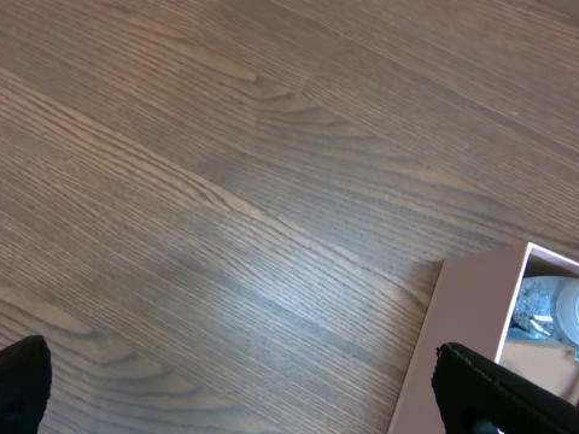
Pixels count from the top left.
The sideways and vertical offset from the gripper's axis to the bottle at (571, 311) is 20.3 cm to the right and 8.7 cm down.
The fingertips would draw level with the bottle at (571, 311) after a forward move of 12.1 cm.
